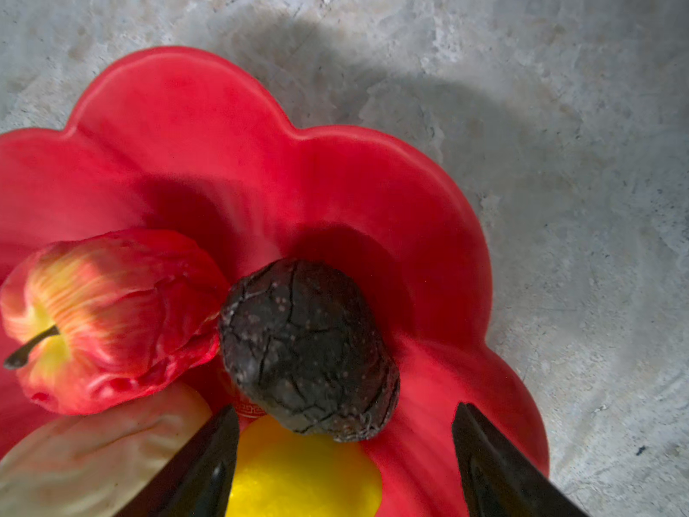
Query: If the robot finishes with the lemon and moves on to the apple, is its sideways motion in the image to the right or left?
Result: left
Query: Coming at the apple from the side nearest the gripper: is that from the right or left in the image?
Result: right
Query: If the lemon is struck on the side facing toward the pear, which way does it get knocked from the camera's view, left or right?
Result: right
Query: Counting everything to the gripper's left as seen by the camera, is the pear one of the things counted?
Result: yes
